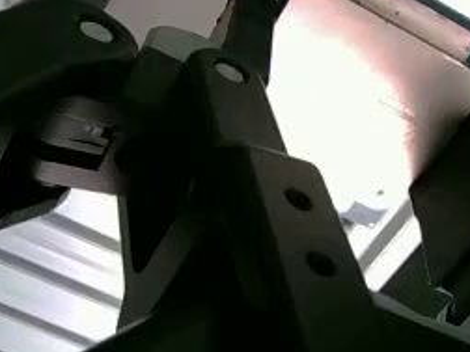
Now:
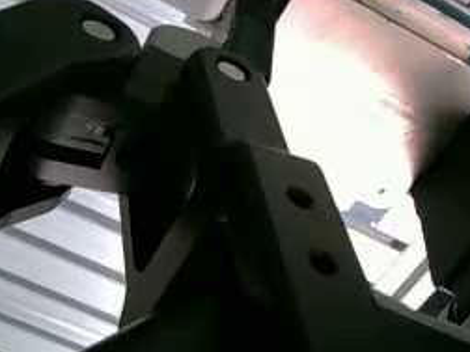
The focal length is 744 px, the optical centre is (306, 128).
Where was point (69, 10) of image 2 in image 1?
on the gripper
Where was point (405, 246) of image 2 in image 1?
hidden
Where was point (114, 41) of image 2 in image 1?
on the gripper
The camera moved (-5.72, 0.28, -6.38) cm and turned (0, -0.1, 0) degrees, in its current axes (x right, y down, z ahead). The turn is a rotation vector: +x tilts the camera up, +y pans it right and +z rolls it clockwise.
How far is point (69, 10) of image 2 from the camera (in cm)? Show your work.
In image 1: it moves with the camera, so can't triangulate
Depth by eye ≈ 10.6 cm
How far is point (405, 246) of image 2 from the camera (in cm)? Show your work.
In image 1: hidden, so can't triangulate
Depth by eye ≈ 47.0 cm
